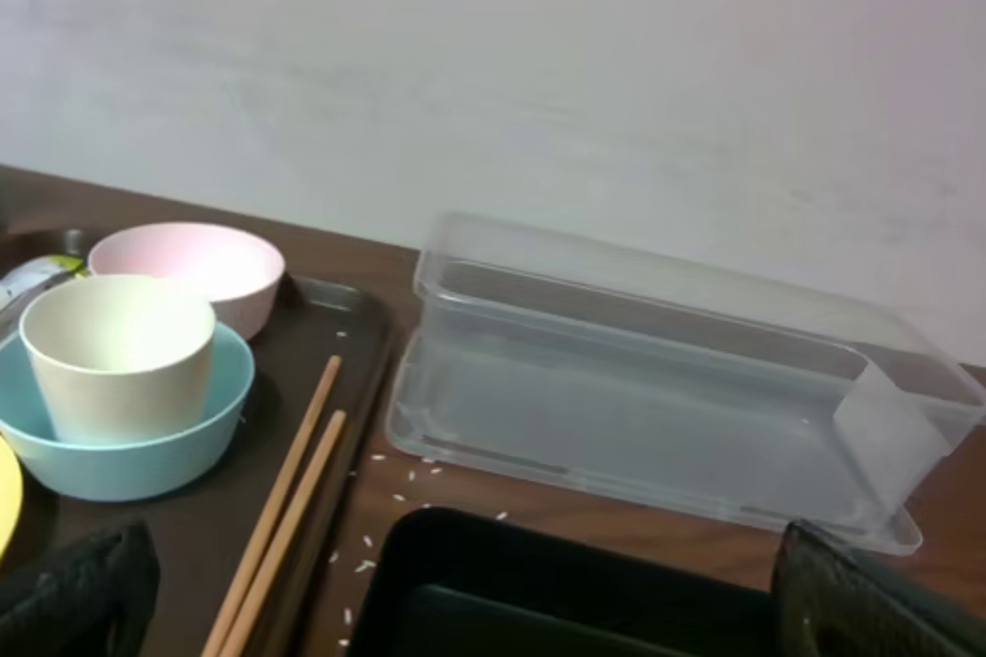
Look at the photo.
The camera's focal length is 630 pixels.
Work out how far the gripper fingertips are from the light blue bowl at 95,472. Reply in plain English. It measures 24.2 centimeters.
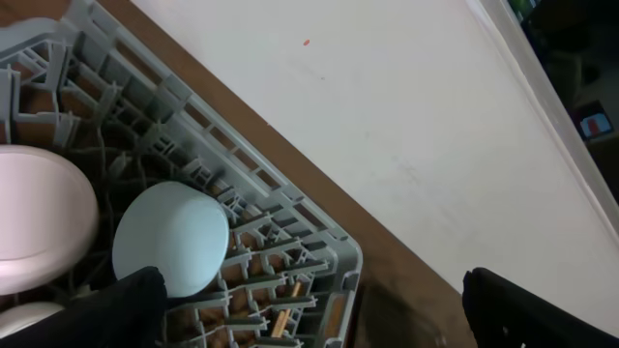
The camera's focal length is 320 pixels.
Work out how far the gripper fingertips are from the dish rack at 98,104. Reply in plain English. It measures 35.8 centimeters.
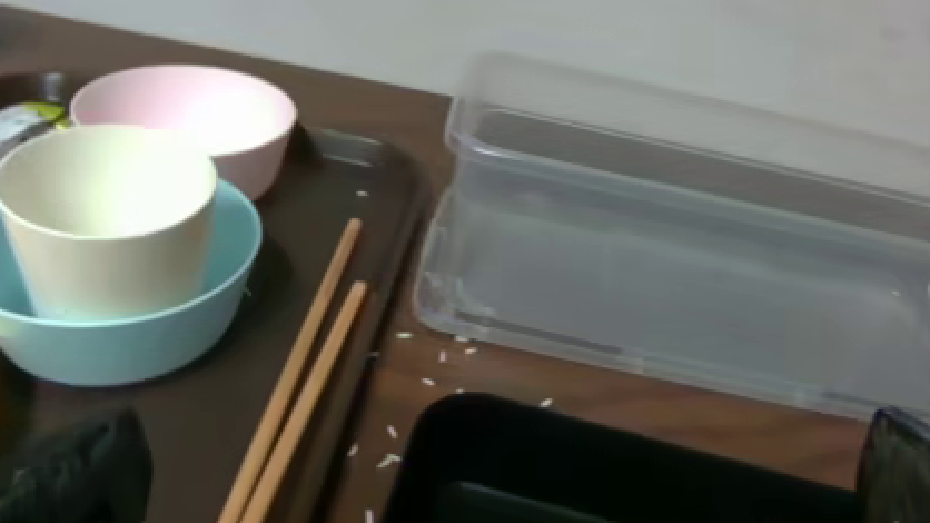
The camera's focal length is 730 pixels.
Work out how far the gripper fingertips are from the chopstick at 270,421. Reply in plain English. It measures 22.2 centimeters.
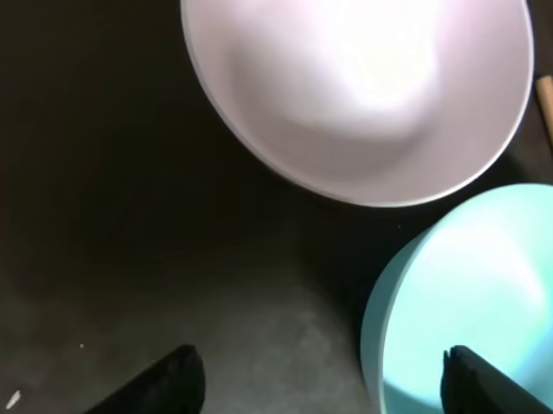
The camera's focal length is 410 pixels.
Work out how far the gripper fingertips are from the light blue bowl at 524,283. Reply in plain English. It measures 13.6 centimeters.
